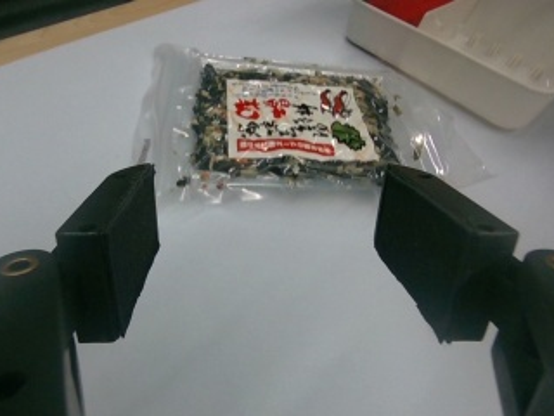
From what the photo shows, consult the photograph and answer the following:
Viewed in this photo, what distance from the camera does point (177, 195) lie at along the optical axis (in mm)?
261

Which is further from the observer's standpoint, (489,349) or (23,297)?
(489,349)

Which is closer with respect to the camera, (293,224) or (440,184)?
(440,184)

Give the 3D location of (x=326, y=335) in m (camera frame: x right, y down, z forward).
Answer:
(0.029, 0.077, 0.230)

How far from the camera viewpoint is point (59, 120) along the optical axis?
0.297 meters

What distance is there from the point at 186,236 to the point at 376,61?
1.005ft

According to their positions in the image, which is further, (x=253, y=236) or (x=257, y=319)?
(x=253, y=236)

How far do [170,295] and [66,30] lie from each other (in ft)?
1.126

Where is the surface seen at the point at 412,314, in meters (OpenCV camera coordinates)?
(0.087, 0.069, 0.250)

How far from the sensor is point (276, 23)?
44.9 centimetres

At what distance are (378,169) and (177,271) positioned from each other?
169 millimetres

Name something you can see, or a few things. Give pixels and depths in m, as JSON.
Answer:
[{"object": "shallow white tray", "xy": [483, 66], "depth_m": 0.353}]

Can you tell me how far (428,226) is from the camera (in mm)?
88

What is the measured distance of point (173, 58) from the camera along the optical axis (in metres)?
0.353

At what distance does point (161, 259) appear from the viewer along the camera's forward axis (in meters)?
0.240

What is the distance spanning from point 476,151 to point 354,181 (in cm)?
15.0

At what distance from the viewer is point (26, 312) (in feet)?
0.188

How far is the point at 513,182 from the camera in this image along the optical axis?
344mm
